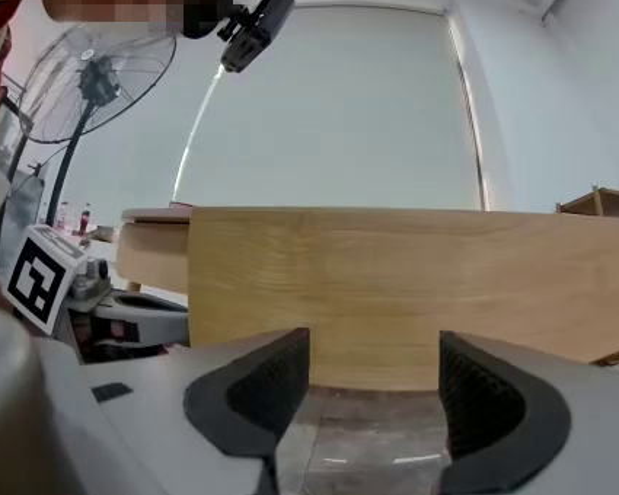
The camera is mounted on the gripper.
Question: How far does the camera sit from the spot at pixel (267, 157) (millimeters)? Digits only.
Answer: 1152

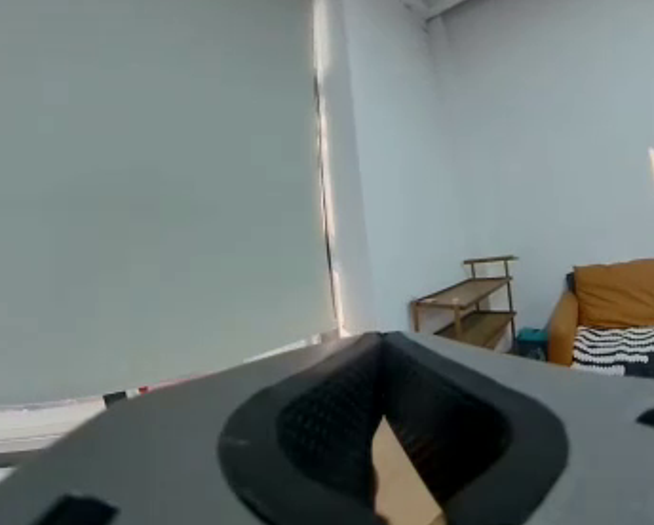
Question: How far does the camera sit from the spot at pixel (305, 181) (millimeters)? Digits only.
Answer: 1257

